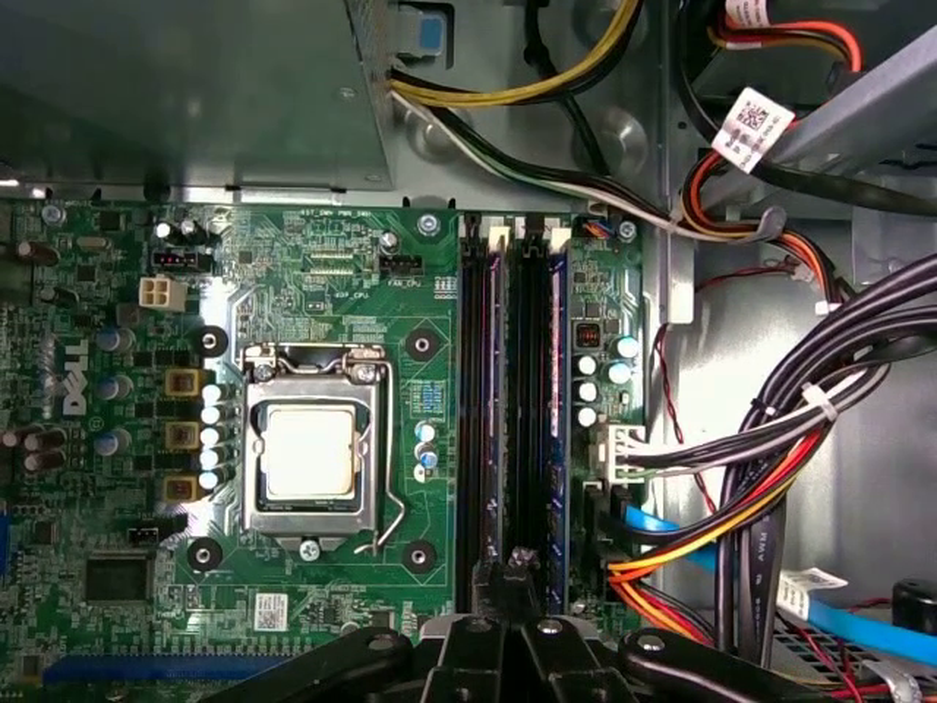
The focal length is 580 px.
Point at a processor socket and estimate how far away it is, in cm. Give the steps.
Position in the image: (311, 451)
Opposite edges: (316, 346), (316, 538)
Apparent size = 538 - 346 = 192 px
True size ≈ 6.6 cm
Depth = focal length × true size / apparent size = 580 × 6.6 / 192 = 19.9 cm
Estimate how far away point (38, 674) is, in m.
0.196
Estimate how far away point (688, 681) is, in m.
0.089
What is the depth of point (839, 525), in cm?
23.3
